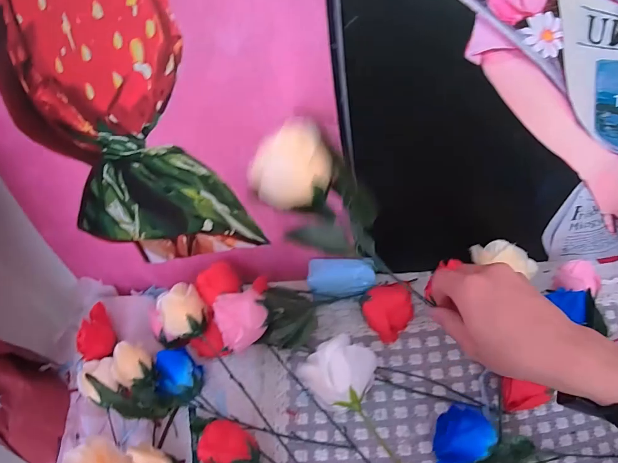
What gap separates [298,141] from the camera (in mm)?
257

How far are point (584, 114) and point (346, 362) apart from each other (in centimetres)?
31.8

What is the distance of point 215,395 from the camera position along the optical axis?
39.8 cm

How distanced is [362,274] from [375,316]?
53 millimetres

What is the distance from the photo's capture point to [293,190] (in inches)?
10.30

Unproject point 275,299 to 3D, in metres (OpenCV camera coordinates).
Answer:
(-0.037, 0.071, 0.408)

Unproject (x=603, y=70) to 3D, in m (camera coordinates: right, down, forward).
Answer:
(0.232, -0.150, 0.234)

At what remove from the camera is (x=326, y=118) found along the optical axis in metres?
0.319

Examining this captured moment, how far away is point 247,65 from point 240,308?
0.218 meters

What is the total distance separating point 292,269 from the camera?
1.704ft

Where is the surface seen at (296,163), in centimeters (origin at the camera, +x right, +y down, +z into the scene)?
(-0.9, -4.5, 25.7)

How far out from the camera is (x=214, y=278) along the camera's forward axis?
41.5cm

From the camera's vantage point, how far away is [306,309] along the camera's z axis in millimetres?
410

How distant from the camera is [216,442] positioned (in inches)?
12.26

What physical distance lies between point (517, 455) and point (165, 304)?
384 mm

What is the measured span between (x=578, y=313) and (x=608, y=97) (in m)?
0.222

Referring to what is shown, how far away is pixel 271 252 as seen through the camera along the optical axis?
0.486 metres
